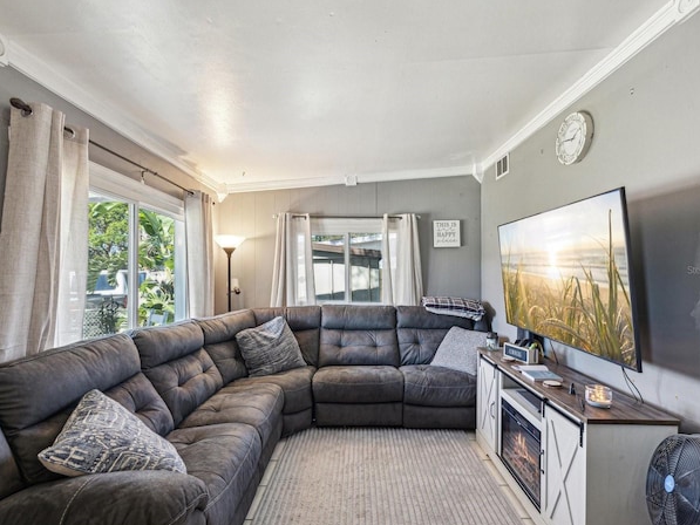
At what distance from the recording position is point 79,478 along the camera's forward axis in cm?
121

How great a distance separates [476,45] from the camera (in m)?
1.67

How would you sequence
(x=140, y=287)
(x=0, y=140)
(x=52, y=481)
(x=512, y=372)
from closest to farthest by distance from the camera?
(x=52, y=481)
(x=0, y=140)
(x=512, y=372)
(x=140, y=287)

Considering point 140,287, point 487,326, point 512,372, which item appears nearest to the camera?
point 512,372

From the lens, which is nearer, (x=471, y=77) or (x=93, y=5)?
(x=93, y=5)

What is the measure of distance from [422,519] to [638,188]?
2.09 metres

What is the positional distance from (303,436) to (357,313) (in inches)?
52.7

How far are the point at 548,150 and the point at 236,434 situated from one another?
2.83m

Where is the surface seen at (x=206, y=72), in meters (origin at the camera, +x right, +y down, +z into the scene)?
(-0.79, -1.05, 1.88)

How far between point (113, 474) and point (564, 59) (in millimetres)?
2836

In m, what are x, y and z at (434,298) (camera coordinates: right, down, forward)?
(0.92, 0.39, 3.60)

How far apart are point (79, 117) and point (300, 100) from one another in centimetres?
135

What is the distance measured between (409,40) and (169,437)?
245 cm

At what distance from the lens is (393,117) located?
248cm

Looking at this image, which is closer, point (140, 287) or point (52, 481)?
point (52, 481)

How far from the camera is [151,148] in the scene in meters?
2.81

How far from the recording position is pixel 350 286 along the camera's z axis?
4.09m

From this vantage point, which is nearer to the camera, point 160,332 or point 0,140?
point 0,140

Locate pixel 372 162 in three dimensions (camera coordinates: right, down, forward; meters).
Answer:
(0.24, -1.05, 3.54)

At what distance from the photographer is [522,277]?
94.7 inches

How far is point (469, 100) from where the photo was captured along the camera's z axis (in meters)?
2.25

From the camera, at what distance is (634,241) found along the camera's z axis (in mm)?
1657

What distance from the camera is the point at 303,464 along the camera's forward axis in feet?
7.71
